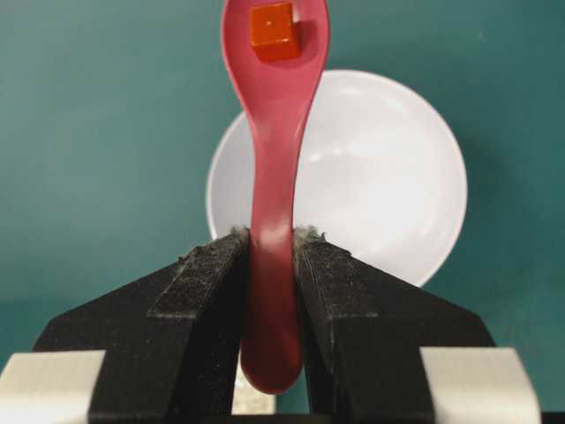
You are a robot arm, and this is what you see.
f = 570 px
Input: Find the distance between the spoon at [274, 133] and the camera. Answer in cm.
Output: Approximately 15.6 cm.
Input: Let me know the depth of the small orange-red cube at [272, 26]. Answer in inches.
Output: Approximately 6.1 in.
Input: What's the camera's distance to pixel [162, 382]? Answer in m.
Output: Approximately 0.075 m.
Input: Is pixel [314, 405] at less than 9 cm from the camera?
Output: No.
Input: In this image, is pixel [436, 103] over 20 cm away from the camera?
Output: Yes.
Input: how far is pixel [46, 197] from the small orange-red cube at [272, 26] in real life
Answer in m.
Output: Approximately 0.341 m.
